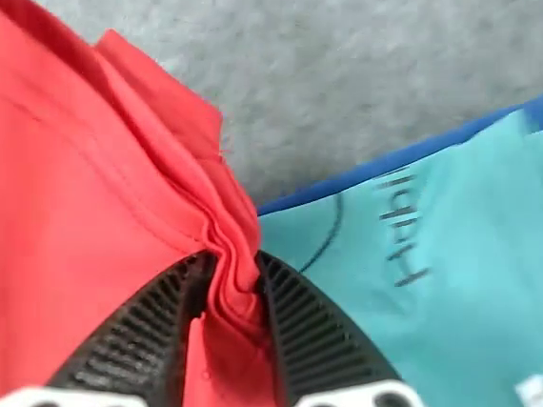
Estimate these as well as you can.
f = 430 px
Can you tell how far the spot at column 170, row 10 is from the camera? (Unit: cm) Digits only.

25.3

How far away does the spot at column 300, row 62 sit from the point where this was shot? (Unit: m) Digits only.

0.244

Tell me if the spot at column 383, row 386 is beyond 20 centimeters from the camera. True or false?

false

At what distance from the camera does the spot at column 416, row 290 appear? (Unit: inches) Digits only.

8.0

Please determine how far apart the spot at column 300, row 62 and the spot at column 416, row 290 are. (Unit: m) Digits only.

0.136

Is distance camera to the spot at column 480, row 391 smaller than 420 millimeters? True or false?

true

